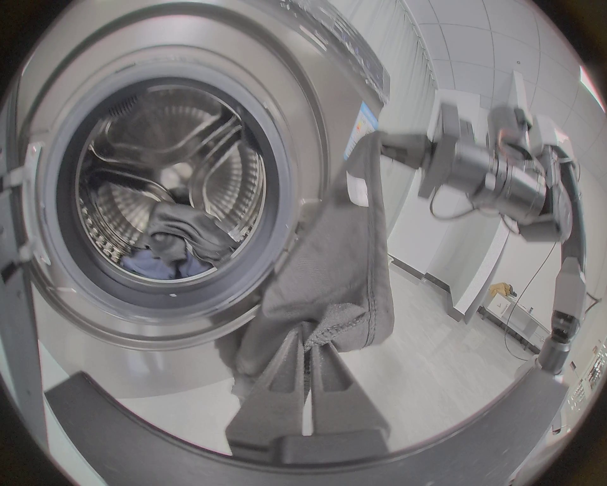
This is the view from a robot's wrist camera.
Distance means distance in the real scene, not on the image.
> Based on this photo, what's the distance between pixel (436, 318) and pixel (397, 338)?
Between pixel (436, 318) and pixel (397, 338), the distance is 0.693 meters.
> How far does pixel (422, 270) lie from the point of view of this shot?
The distance between the lens and pixel (422, 270) is 1.870 meters.
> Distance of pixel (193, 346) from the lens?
The camera sees pixel (193, 346) at a depth of 0.229 meters.
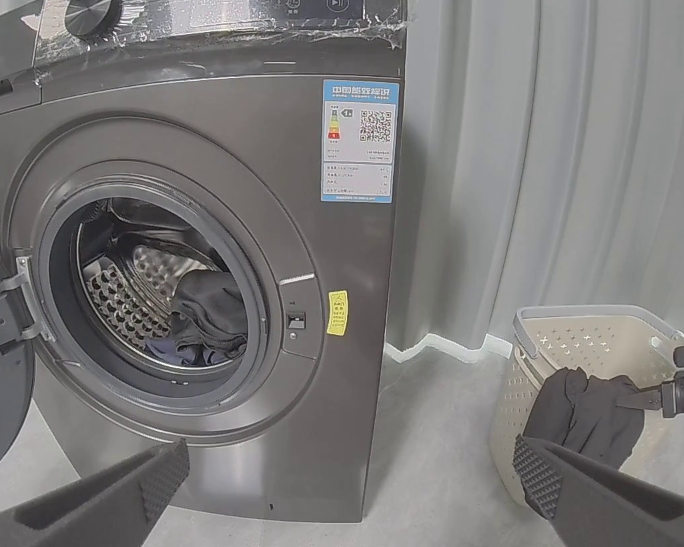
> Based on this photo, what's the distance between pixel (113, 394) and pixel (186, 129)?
Between pixel (113, 394) and pixel (186, 129), the distance is 0.404 meters.
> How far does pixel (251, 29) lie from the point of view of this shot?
The distance between the lens and pixel (251, 29) is 0.251 meters.
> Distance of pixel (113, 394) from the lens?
The camera sees pixel (113, 394) at a depth of 0.450 meters.
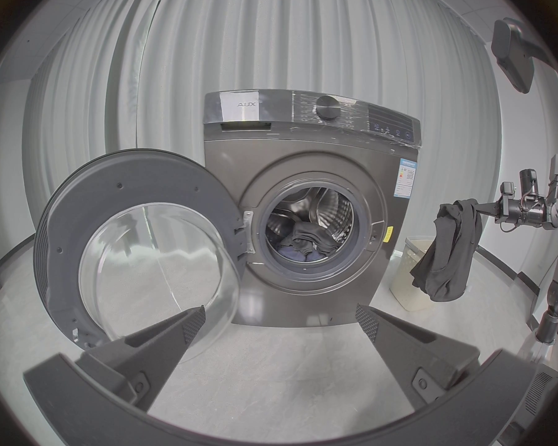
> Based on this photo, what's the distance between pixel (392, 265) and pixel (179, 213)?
Between pixel (392, 265) and pixel (179, 213), the distance is 1.373 meters.
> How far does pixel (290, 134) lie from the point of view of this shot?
The distance between the lens and pixel (290, 134) is 0.346 meters.
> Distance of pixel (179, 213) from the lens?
The camera sees pixel (179, 213) at a depth of 0.255 meters.
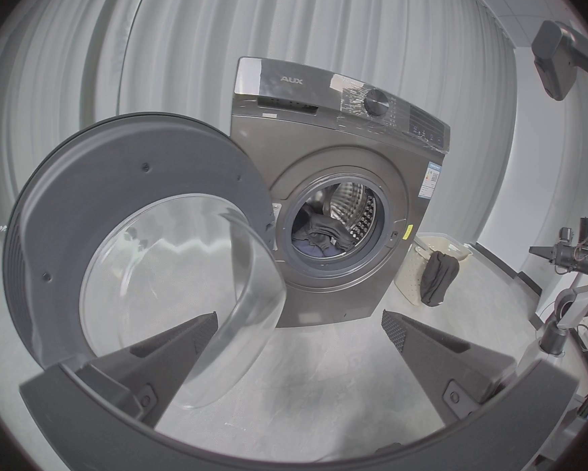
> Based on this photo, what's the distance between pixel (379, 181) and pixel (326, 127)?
Between pixel (379, 181) and pixel (326, 127), the distance is 0.201 meters.
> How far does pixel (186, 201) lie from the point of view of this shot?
The distance between the lens and pixel (186, 201) is 0.176 meters.
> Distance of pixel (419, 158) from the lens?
The camera sees pixel (419, 158) at a depth of 0.385 meters.
